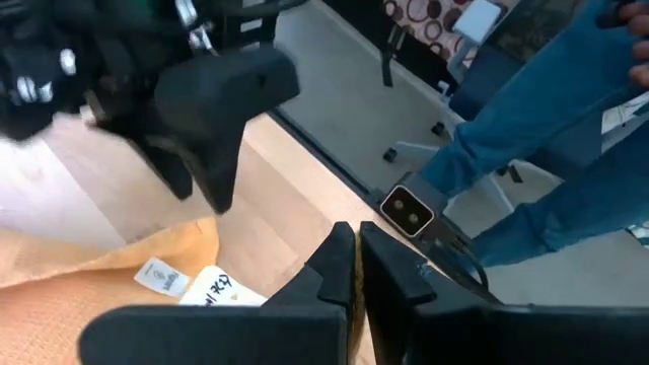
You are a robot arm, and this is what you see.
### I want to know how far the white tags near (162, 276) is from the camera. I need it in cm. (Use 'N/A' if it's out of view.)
approximately 23.1 cm

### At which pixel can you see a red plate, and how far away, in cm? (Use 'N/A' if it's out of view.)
N/A

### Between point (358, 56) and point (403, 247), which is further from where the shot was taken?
point (358, 56)

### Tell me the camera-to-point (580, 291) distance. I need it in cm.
approximately 138.8 cm

